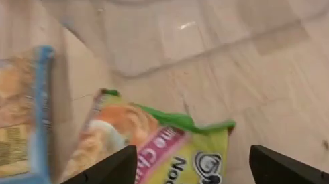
For the fingertips to be even with the blue-edged packet located at (2, 128), the arm must advance 70 mm.
For the fingers to line up with the blue-edged packet located at (2, 128), the hand should shift 154 mm left.
